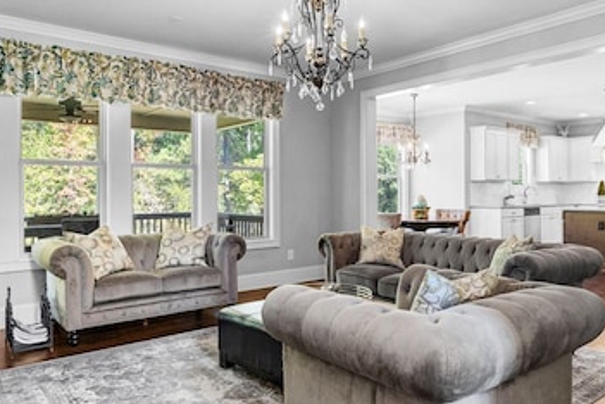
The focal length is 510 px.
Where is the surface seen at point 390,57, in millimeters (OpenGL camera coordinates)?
(995, 1631, -5697)

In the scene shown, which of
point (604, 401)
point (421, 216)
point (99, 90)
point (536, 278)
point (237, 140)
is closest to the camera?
point (604, 401)

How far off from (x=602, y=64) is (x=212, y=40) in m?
4.50

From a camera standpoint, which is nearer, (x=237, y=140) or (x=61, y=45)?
(x=61, y=45)

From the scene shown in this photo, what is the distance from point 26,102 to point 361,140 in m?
3.59

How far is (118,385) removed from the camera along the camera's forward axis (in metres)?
3.14

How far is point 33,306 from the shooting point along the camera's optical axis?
15.5ft

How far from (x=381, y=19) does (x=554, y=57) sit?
1.56 m

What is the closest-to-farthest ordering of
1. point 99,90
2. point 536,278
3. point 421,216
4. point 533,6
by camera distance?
point 536,278
point 533,6
point 99,90
point 421,216

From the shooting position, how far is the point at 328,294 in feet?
6.39

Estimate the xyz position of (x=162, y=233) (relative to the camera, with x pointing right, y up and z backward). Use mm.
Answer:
(-1300, -293, -4825)

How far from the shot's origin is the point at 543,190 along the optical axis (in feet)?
32.5

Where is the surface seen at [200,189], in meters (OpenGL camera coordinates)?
(-1.12, 0.15, -5.68)

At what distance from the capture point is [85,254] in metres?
3.99

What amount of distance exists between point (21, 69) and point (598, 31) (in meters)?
4.89

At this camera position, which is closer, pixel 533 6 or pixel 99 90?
pixel 533 6

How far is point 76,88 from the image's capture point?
477cm

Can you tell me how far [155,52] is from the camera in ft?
17.2

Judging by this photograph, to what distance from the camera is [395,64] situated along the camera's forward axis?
5.83 meters

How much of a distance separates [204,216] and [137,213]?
2.32ft

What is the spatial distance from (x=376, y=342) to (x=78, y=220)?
4124 millimetres

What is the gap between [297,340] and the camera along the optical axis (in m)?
1.94

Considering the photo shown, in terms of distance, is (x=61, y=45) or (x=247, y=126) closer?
(x=61, y=45)
